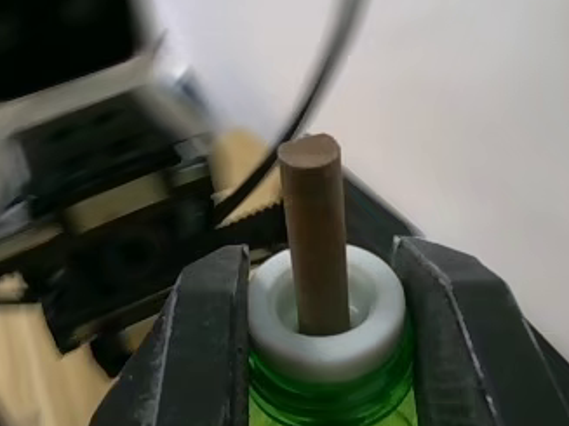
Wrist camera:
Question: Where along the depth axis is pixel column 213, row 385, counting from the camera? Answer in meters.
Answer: 0.068 m.

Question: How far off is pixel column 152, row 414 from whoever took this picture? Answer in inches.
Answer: 2.6 in.

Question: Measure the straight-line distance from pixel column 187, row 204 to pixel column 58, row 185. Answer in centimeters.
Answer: 3.0 cm.

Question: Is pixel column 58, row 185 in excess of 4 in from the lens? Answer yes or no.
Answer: Yes.

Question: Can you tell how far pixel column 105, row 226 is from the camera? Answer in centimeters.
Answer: 15.9 cm.

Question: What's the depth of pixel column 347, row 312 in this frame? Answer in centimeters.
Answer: 8.6 cm.

